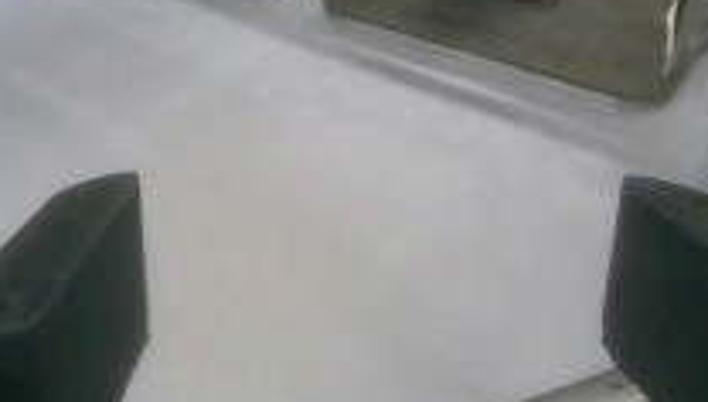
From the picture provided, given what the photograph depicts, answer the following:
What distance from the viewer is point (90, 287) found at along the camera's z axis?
0.078 m

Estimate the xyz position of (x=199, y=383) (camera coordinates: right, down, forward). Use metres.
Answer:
(-0.044, 0.051, 0.208)

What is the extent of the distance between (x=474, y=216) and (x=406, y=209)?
0.022m

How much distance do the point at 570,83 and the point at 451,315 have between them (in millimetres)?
99

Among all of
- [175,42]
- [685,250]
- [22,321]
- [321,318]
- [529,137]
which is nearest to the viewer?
[22,321]

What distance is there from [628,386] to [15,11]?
0.352 m

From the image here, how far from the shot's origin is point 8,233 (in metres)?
0.267

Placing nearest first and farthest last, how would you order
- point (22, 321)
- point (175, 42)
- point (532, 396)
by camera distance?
point (22, 321) → point (532, 396) → point (175, 42)

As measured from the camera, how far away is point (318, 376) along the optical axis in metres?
0.203

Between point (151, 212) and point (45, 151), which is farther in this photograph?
point (45, 151)

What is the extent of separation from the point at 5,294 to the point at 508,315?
0.156 metres

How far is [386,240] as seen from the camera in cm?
23.0

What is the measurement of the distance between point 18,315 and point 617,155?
20.4cm

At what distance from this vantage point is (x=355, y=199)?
24.3 centimetres

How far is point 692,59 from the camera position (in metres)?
0.245

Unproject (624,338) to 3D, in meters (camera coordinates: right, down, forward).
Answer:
(0.035, 0.018, 0.100)

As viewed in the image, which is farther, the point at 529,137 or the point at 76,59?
the point at 76,59

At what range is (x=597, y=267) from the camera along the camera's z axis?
8.22 inches

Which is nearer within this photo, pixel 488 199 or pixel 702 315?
pixel 702 315

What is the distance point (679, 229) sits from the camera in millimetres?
87

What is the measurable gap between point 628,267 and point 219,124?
8.24 inches

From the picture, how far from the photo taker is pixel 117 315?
87 mm

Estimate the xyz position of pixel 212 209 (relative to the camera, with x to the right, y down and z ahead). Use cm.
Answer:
(-4.9, 0.3, 25.4)
